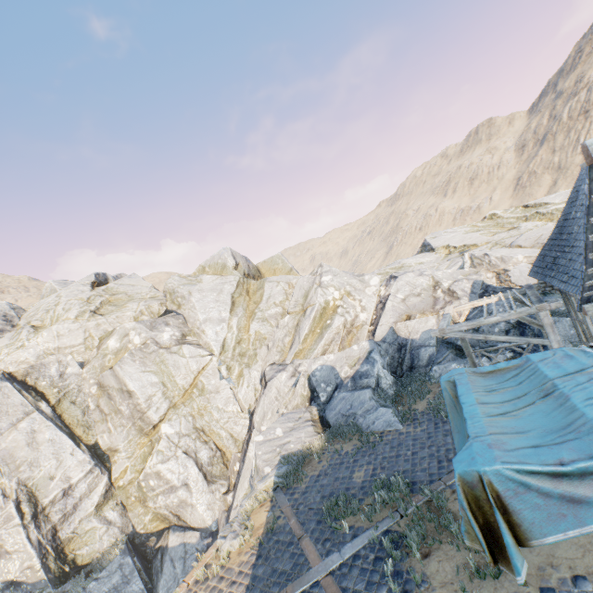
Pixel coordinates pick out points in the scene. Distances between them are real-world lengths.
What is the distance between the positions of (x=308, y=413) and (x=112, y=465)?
47.7 feet

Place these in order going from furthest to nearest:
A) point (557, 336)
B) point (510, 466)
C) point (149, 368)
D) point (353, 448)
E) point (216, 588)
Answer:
point (149, 368) > point (353, 448) > point (557, 336) > point (216, 588) > point (510, 466)

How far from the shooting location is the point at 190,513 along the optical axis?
57.3ft

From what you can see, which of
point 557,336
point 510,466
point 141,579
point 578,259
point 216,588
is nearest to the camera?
point 510,466

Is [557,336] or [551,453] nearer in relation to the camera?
[551,453]

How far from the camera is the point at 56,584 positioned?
51.1 feet

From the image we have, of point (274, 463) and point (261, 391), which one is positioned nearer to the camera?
point (274, 463)

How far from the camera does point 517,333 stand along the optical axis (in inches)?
520

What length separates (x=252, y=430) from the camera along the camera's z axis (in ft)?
57.9

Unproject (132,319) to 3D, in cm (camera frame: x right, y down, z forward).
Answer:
(-1348, 187, 2444)

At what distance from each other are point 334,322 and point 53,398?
20.0 meters

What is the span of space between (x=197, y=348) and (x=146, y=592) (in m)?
13.1

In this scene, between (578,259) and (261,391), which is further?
(261,391)

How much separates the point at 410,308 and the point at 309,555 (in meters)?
13.8

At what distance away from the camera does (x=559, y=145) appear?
58.0 meters

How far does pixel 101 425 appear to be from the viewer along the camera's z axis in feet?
66.7

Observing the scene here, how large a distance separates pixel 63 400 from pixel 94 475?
5777mm

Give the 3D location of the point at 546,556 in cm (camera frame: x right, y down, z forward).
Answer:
(448, 466, 532)

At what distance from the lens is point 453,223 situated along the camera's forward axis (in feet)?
245

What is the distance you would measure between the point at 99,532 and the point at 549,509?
75.9 ft

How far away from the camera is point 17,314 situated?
23.9 meters

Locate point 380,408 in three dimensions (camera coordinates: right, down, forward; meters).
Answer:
(3.47, 4.62, 12.26)

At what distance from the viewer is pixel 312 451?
11.8m
